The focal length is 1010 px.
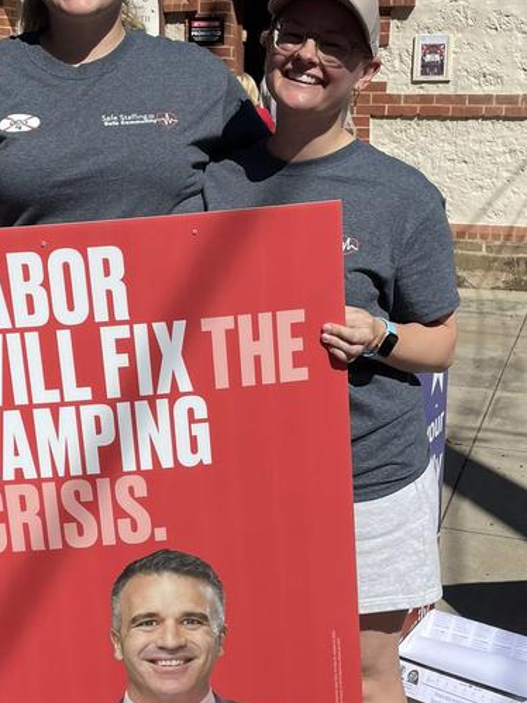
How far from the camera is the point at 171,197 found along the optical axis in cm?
210

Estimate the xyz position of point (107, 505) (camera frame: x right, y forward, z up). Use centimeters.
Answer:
(-31, 201, -31)

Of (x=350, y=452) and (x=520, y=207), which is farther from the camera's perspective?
(x=520, y=207)

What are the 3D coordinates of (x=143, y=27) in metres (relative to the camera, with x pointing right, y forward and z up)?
(-0.30, 2.46, 0.80)

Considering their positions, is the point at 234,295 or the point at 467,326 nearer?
the point at 234,295

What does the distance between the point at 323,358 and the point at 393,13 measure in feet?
26.5

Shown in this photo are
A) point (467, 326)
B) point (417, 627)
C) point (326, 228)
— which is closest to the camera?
point (326, 228)

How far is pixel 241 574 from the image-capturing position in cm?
206

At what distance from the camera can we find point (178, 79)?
213 cm

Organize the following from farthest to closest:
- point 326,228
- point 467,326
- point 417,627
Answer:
point 467,326
point 417,627
point 326,228

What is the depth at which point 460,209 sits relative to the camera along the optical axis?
9651mm

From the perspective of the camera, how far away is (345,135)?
6.80 ft

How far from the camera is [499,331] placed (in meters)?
7.90

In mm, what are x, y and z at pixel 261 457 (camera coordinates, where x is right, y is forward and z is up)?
(-5, 2018, -211)

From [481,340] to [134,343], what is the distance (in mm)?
5962

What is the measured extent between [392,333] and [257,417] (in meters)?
0.31

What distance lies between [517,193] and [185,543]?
26.4 feet

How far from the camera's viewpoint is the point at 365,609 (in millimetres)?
2125

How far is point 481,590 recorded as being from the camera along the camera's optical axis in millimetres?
3792

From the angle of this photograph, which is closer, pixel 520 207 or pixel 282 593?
pixel 282 593

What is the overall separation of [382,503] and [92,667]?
2.27ft

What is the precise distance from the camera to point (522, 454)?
17.1ft

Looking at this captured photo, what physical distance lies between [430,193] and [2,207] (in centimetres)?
88
